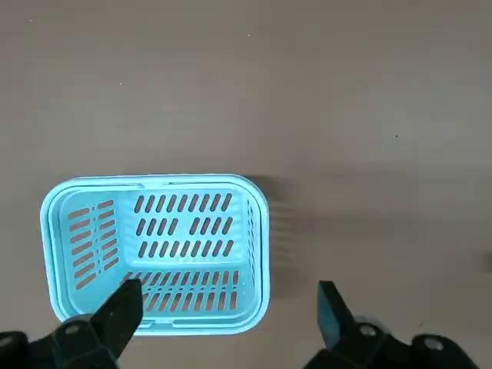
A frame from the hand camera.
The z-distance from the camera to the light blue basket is 23.7 in.
